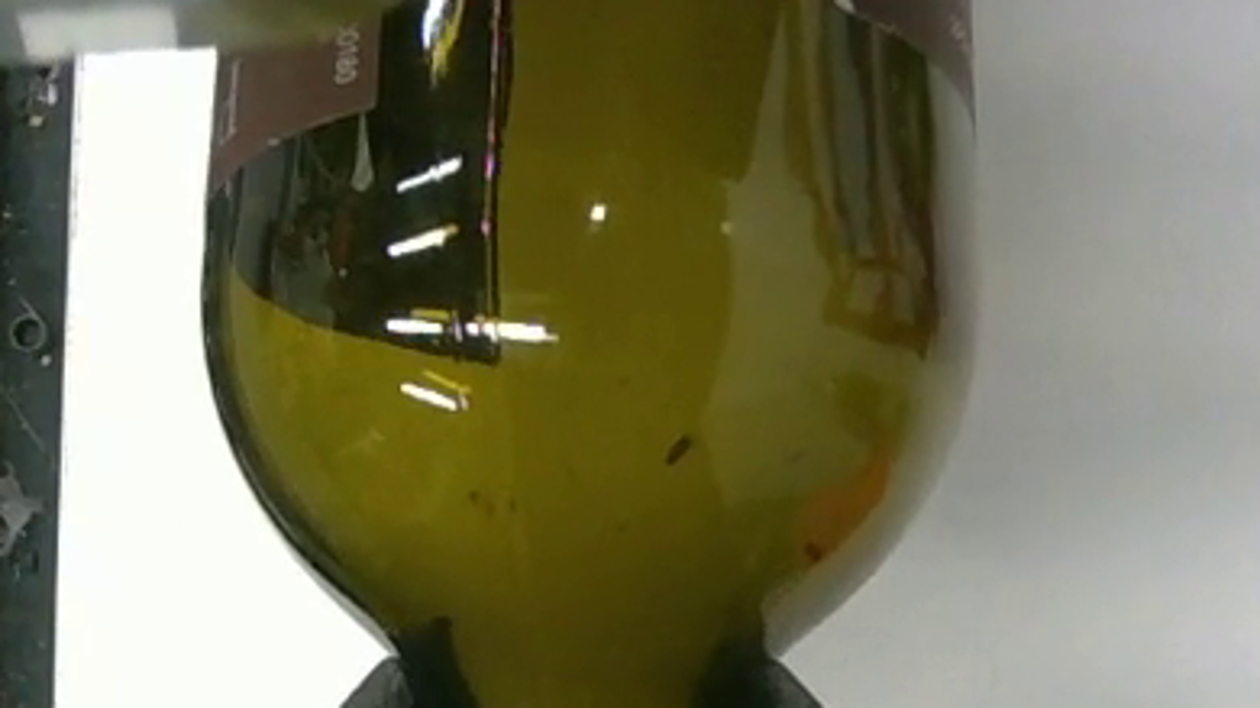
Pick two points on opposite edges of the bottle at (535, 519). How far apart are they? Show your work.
Actual span ≈ 5.6 cm
Edges: (272, 515), (899, 525)
Span in the image = √((899 − 272)² + (525 − 515)²) = 627 px
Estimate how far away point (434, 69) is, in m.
0.109
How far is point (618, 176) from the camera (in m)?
0.110
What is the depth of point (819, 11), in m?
0.113
